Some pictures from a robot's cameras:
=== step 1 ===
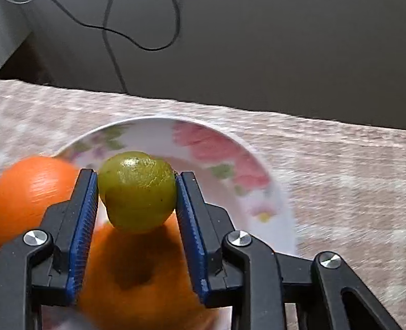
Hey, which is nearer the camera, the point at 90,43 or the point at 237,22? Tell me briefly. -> The point at 237,22, it seems.
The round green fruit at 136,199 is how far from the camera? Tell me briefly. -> Around 113 millimeters.
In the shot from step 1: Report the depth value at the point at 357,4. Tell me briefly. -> 394 millimeters, roughly.
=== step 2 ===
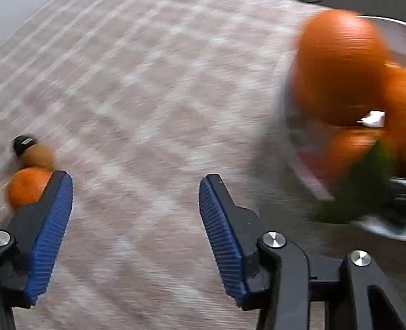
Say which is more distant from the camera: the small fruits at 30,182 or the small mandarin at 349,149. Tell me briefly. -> The small fruits.
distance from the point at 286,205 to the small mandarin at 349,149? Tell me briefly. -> approx 58 millimeters
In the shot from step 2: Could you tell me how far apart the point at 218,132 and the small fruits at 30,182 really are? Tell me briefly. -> Roughly 133 millimeters in a straight line.
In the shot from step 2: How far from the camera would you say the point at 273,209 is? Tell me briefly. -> Estimated at 188 millimeters.
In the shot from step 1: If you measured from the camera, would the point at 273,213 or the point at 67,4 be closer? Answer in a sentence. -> The point at 273,213 sits closer.
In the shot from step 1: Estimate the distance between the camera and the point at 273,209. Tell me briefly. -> Approximately 172 millimeters.
